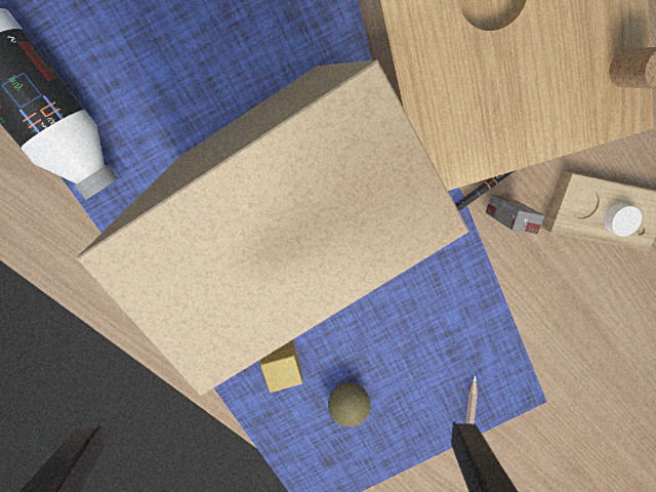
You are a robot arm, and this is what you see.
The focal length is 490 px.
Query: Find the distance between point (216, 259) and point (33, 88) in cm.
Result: approximately 24.3cm
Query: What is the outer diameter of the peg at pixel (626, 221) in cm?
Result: approximately 2.9cm
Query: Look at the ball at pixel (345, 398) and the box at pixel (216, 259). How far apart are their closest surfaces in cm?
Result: approximately 18.5cm
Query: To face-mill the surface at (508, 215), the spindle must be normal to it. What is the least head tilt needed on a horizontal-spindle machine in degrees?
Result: approximately 0°
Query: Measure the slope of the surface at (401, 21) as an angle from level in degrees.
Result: approximately 0°
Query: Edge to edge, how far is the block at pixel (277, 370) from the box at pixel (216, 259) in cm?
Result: approximately 12.0cm
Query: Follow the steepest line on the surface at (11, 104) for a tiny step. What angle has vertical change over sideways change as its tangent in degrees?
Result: approximately 4°
